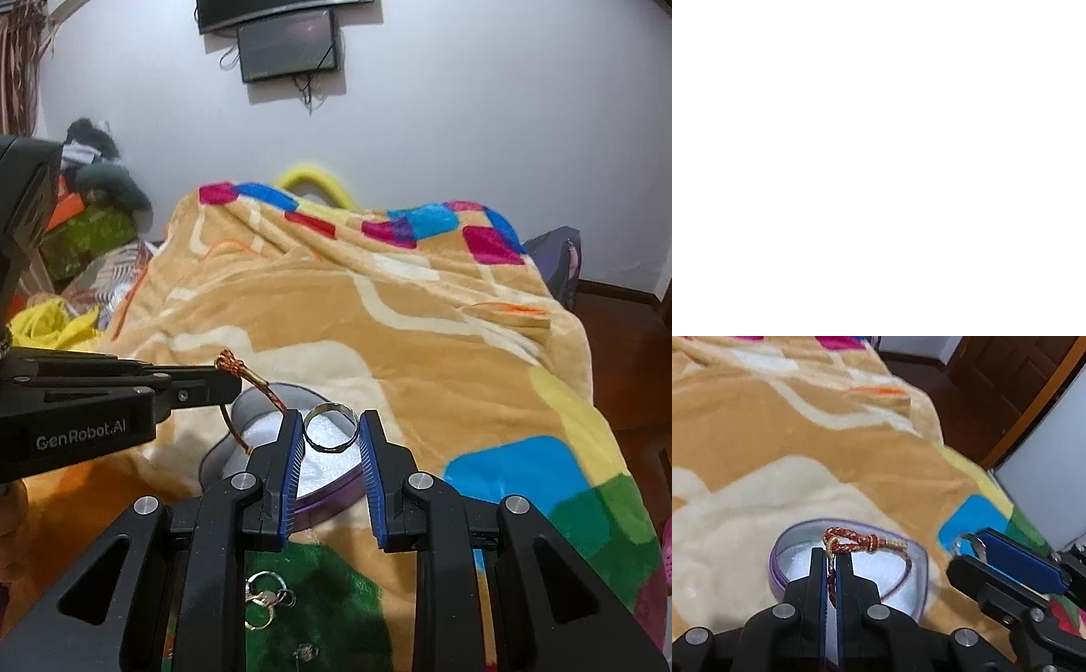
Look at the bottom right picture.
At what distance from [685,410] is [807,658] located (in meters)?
0.213

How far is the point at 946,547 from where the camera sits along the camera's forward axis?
0.787 feet

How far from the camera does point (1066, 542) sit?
40.00 inches

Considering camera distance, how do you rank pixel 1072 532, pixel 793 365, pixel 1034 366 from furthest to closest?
1. pixel 1034 366
2. pixel 1072 532
3. pixel 793 365

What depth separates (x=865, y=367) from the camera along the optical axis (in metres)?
0.523

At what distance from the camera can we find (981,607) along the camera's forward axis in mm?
111

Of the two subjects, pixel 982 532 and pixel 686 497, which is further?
pixel 686 497

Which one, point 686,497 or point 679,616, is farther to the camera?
point 686,497

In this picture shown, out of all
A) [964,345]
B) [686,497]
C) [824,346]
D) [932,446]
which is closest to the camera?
[686,497]

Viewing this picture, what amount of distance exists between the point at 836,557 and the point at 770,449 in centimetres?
13.2

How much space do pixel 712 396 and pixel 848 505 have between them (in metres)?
0.151

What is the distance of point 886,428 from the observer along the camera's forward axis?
312mm

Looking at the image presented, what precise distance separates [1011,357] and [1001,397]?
28.6cm

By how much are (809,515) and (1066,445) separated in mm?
1122

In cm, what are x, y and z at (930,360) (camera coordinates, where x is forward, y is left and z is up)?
(195.8, -43.7, 108.9)

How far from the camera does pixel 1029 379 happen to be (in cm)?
148.0

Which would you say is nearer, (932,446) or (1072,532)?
(932,446)

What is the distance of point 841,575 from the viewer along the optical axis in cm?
10.0

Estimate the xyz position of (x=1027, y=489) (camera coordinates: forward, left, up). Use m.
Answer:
(1.136, -0.672, 0.053)

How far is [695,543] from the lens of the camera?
0.154m

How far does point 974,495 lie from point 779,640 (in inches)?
10.50

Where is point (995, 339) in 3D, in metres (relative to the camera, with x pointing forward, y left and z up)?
(1.568, -0.841, 1.085)

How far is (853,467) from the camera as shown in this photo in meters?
0.249
